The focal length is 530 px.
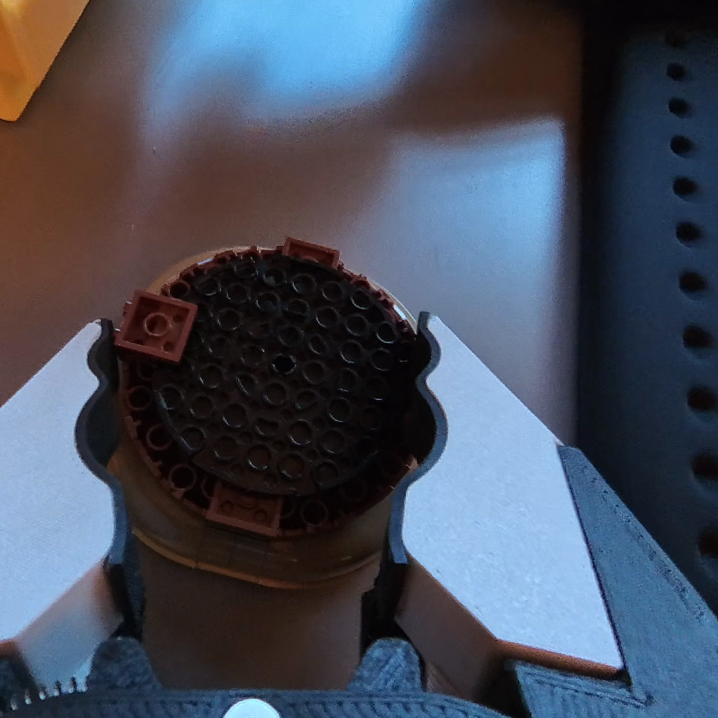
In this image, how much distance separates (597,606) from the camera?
71 millimetres

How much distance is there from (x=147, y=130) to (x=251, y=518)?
0.513ft

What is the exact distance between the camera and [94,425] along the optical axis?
3.58 inches

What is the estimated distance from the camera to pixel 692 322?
0.19 metres

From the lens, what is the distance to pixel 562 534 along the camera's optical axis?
0.08m

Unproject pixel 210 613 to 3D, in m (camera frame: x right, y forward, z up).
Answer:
(-0.041, 0.134, -0.068)

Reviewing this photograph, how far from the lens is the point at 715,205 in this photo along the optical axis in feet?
0.71

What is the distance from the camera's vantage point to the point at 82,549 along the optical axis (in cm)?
6.6

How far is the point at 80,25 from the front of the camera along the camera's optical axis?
0.675 ft

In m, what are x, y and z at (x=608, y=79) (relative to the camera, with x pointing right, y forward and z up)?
(0.100, 0.249, 0.119)

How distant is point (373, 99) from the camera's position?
230 millimetres

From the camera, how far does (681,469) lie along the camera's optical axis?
0.17m

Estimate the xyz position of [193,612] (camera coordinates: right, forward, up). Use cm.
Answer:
(-4.5, 13.3, -6.7)
